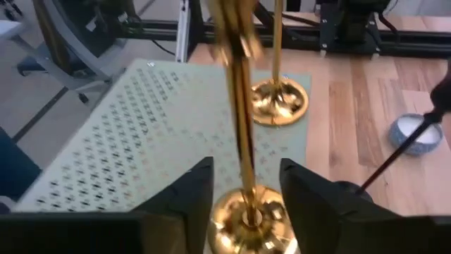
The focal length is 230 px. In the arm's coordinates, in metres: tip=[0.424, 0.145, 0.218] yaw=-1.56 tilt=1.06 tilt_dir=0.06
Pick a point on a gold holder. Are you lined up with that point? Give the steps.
Gold holder: at (279, 94)
Where the gripper would land if lowered straight down: (250, 220)
Offset right in the image ≈ 0.036 m
Offset up in the image ≈ 0.112 m
Image right, in the arm's axes = (cos(yaw), sin(yaw)) = (cos(-1.56), sin(-1.56)) = (0.011, -1.000)
Image up, in the arm's axes = (-sin(yaw), cos(yaw)) = (1.000, 0.011)
Move = offset right * image right + offset up * image up = 0.036 * (0.011, -1.000) + 0.112 * (1.000, 0.011) = (0.112, -0.035) m
New position = tip + move = (0.424, 0.145) + (0.112, -0.035) = (0.536, 0.110) m
Length of the move = sqrt(0.112^2 + (-0.035)^2) = 0.117 m
Lined up (within 0.02 m)? 0.117 >= 0.02, so no
